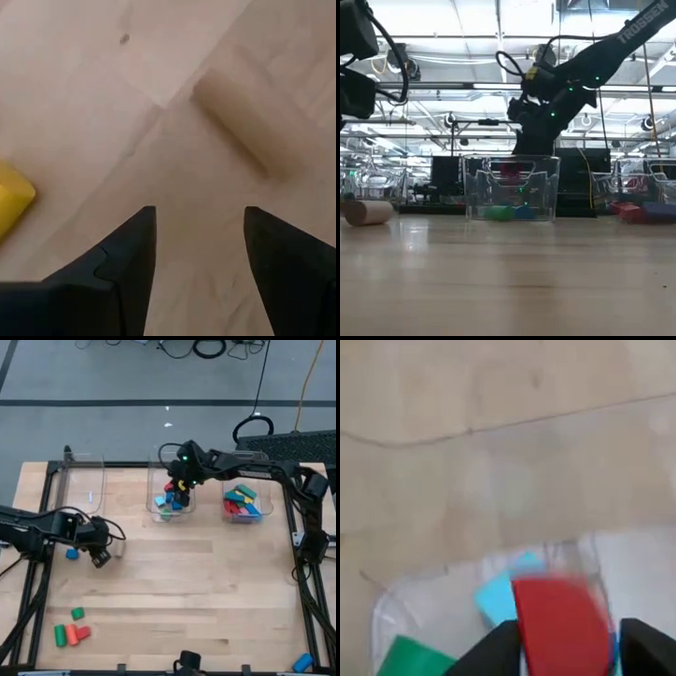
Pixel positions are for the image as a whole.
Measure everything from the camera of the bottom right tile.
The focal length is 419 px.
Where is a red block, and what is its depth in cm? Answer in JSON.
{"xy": [562, 654], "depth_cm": 9.7}
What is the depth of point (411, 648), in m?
0.180
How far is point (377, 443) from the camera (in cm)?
24.9
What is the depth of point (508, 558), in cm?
21.7
